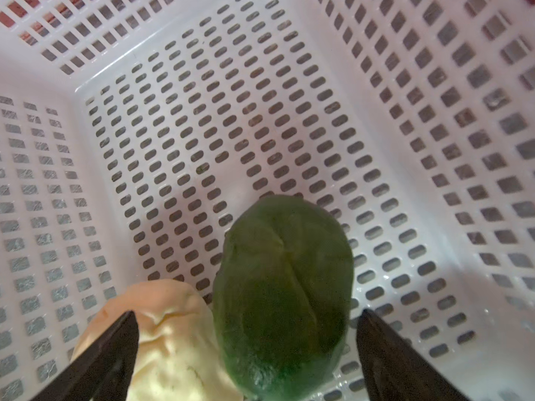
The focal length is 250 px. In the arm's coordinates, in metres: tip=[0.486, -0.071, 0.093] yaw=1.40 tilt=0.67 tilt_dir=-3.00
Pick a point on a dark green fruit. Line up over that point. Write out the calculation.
Dark green fruit: pixel (281, 298)
Going straight down, the gripper lands at: (241, 326)
Error right in the image ≈ 0.014 m
Error up in the image ≈ 0.011 m
Image right, in the arm's axes = (cos(yaw), sin(yaw)) = (cos(1.40), sin(1.40)) = (0.170, 0.985)
Image up, in the arm's axes = (-sin(yaw), cos(yaw)) = (-0.985, 0.170)
Move = error right × image right + error up × image up = 0.014 × (0.170, 0.985) + 0.011 × (-0.985, 0.170) = (-0.008, 0.016) m
Target = tip + move = (0.486, -0.071) + (-0.008, 0.016) = (0.478, -0.055) m
Length of the move = √((-0.008)² + 0.016²) = 0.018 m
Already lined up (within 0.02 m)? 0.018 < 0.02, so yes
